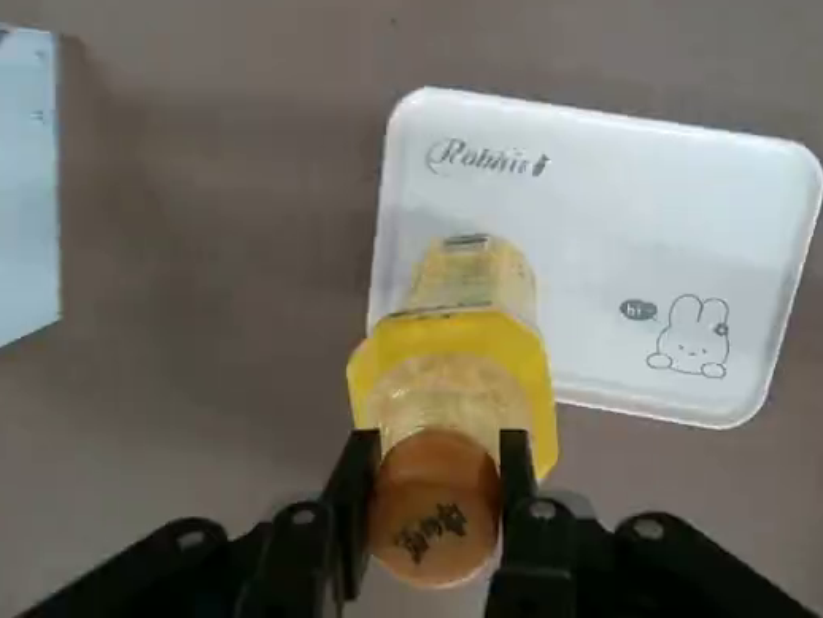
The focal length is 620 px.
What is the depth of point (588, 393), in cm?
47.9
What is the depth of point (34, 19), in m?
0.461
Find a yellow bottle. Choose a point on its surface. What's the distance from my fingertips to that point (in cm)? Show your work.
Where the fingertips would meet: pixel (443, 455), depth ≈ 15.6 cm
Yellow bottle: pixel (452, 370), depth ≈ 17.3 cm
Forward = object depth - fingertip depth = 17.3 - 15.6 = 1.7 cm
Right of the fingertips ≈ 0.2 cm
Down from the fingertips ≈ -1.8 cm
Distance = √(forward² + right² + down²) = √(1.7² + 0.2² + (-1.8)²) = 2.5 cm
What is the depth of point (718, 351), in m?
0.460
